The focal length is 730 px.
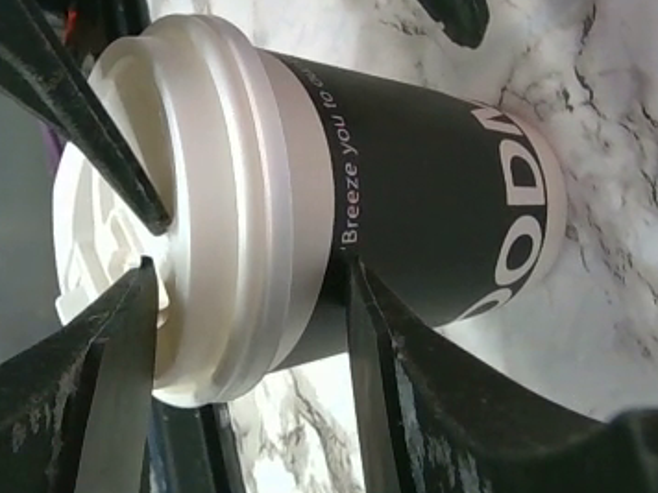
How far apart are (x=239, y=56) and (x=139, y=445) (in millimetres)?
73

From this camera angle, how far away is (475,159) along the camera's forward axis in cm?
17.8

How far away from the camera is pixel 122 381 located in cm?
11.2

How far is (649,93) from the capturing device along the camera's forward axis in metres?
0.187

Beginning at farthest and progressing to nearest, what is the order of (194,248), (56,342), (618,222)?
(618,222) → (194,248) → (56,342)

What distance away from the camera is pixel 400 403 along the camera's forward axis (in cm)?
9.1

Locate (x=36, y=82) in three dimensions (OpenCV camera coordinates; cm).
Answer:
(-5.1, -2.9, 12.2)

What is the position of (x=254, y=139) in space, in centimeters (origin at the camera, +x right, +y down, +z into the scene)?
(-1.4, -2.0, 13.1)

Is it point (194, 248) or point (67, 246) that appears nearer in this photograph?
point (194, 248)

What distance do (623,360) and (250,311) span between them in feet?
0.371

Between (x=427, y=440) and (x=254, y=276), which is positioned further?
(x=254, y=276)

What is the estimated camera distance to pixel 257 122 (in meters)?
0.132

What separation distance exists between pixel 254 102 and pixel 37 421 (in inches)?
2.91

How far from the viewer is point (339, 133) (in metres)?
0.147

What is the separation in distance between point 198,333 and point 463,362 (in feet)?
0.186

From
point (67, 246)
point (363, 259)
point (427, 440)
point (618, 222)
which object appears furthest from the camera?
point (618, 222)

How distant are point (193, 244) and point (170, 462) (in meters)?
0.325

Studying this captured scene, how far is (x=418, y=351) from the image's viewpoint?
101 mm

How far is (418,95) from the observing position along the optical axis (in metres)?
0.181

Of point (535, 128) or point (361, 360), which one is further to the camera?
point (535, 128)

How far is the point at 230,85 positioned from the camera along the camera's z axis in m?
0.133

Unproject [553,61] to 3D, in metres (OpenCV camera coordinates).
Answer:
(0.064, -0.053, 0.208)

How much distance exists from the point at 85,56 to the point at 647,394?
426mm
